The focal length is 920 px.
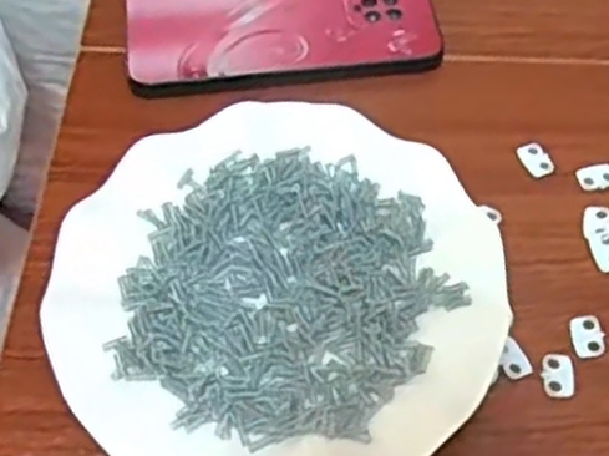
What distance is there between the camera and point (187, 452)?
0.352 m

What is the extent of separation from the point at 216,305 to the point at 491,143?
162 millimetres

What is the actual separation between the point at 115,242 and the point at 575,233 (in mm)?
208

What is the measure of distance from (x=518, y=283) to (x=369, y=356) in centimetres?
7.9

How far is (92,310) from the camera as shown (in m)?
0.385

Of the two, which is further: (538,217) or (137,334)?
(538,217)

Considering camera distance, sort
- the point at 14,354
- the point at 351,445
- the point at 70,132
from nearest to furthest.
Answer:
the point at 351,445 < the point at 14,354 < the point at 70,132

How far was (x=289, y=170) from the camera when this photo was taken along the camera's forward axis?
1.404 ft

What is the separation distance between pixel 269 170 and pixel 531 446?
0.547 feet

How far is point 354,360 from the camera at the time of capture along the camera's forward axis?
38.0cm

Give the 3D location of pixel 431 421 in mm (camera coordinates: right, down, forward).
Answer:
(49, 74, 357)

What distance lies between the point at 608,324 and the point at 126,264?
20.9 cm

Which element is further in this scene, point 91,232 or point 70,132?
point 70,132

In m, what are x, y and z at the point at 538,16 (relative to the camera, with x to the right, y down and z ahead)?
(0.131, -0.118, 0.507)

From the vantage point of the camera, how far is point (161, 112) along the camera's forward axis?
0.458 m

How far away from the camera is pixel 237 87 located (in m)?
0.466

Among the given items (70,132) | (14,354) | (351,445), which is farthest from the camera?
(70,132)

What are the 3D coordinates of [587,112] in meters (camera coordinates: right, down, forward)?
(0.145, -0.059, 0.464)

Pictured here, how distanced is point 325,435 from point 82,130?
0.200 meters

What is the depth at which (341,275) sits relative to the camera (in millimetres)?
403

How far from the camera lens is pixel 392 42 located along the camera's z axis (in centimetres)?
47.6

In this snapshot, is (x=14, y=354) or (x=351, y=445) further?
(x=14, y=354)

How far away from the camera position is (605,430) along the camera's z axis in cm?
37.2
